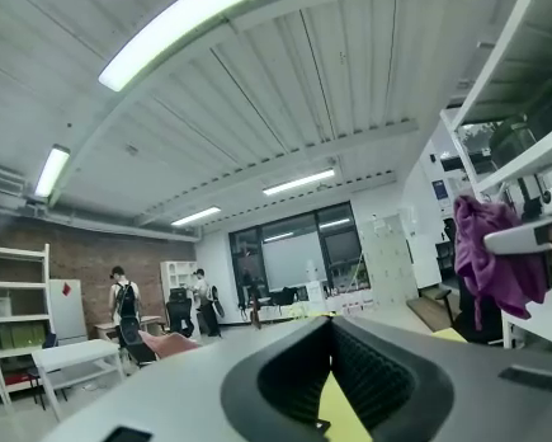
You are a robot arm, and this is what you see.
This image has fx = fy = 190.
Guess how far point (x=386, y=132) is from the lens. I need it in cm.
~227.7 cm
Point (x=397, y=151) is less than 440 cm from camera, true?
yep
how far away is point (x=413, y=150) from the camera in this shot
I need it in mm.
~2644 mm
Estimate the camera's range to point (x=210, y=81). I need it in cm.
~152.4 cm
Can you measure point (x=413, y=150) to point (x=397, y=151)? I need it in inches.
~13.5 in
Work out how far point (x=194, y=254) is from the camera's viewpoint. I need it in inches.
~217.0 in
